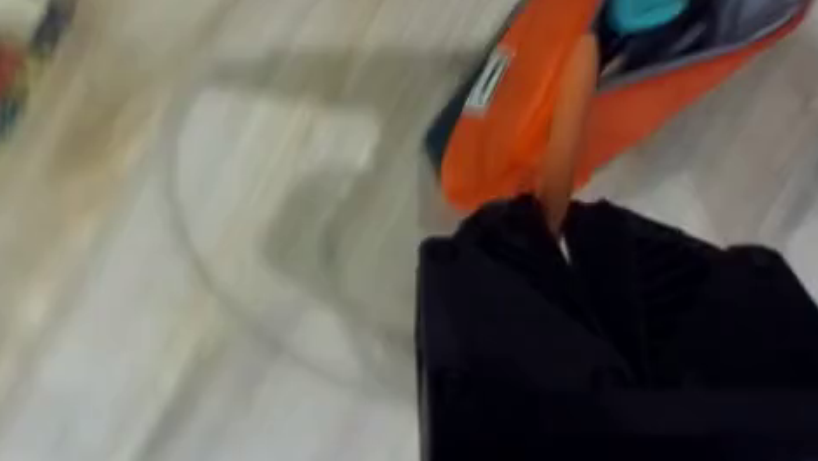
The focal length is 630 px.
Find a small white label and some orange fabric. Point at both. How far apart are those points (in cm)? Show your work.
Small white label: pixel (480, 93), depth ≈ 36.8 cm
Orange fabric: pixel (501, 137), depth ≈ 31.8 cm
Gap in the image plane ≈ 2.8 cm
Depth gap = 36.8 - 31.8 = 5.0 cm
Straight-line distance = sqrt(gap in the image plane^2 + depth gap^2) = sqrt(2.8^2 + 5.0^2) = 5.7 cm
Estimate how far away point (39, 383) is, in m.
0.398
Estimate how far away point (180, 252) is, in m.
0.400
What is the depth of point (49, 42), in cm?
38.4
